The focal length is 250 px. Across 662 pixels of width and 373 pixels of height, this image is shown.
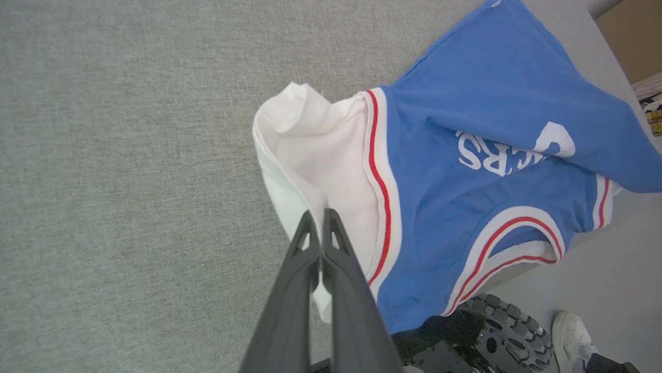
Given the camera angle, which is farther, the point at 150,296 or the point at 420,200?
the point at 420,200

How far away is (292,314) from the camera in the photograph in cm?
6.3

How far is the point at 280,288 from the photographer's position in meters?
0.069

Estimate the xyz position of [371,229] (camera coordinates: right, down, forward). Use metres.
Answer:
(0.026, 0.020, 0.163)

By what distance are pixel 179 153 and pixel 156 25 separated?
82 mm

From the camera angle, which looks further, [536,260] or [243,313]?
[536,260]

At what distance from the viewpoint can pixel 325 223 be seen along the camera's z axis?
9.7 centimetres

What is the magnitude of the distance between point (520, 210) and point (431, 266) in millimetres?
111

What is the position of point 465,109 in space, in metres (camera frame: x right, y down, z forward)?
(0.108, -0.071, 0.200)

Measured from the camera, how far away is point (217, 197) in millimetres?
145

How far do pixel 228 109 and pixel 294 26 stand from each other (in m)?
0.081

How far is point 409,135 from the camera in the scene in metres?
0.184

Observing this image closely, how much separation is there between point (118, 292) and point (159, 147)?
7.8 cm

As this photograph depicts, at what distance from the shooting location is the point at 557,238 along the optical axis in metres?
0.242

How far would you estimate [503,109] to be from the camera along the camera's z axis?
0.211 m

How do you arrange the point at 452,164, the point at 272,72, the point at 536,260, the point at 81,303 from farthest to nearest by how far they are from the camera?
the point at 536,260 > the point at 452,164 > the point at 272,72 > the point at 81,303

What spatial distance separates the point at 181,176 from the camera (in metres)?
0.140
